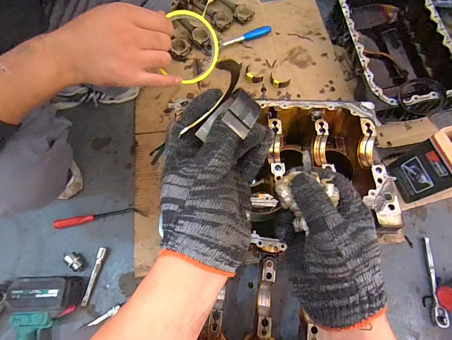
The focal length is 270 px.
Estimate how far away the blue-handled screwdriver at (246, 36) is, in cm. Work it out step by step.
Edge pixels: (220, 45), (271, 28)
Real size across the line of sight ≈ 18.3 cm
Apparent size = √((271 - 220)² + (45 - 28)²) = 54 px
Depth = focal length × real size / apparent size = 270 × 18.3 / 54 = 91.5 cm
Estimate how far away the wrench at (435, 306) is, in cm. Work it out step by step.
Edge pixels: (421, 237), (445, 328)
Real size across the line of sight ≈ 22.1 cm
Apparent size = √((445 - 421)² + (328 - 237)²) = 94 px
Depth = focal length × real size / apparent size = 270 × 22.1 / 94 = 63.5 cm
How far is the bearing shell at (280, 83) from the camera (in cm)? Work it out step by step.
Edge pixels: (269, 77), (289, 84)
Real size across the line of sight ≈ 6.5 cm
Apparent size = √((289 - 269)² + (84 - 77)²) = 21 px
Depth = focal length × real size / apparent size = 270 × 6.5 / 21 = 83.6 cm
